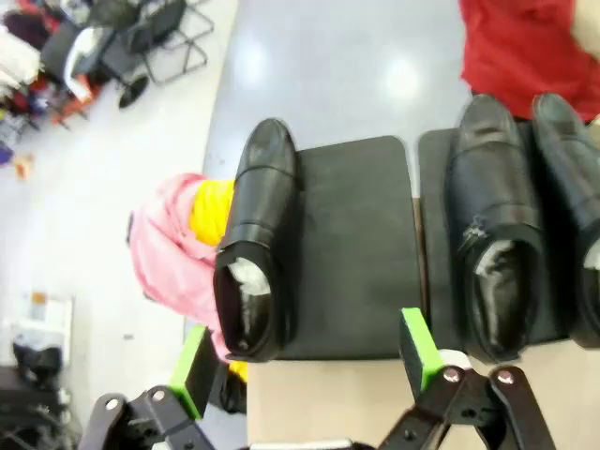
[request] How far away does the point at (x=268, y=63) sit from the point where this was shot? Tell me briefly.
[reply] Approximately 1.92 m.
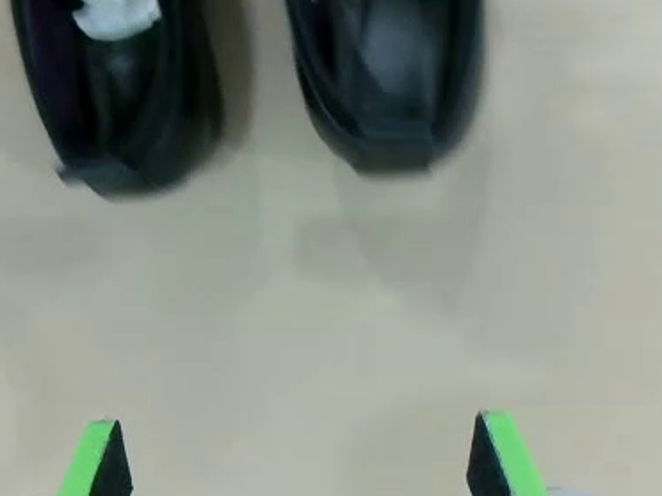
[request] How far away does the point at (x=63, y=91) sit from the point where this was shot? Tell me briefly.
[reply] Approximately 0.24 m.
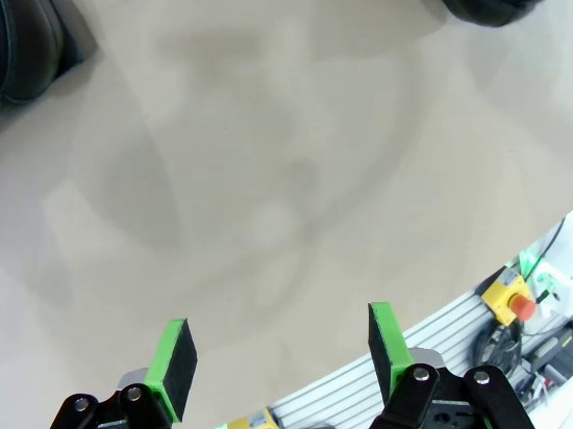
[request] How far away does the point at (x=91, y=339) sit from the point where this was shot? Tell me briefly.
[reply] Approximately 0.33 m.
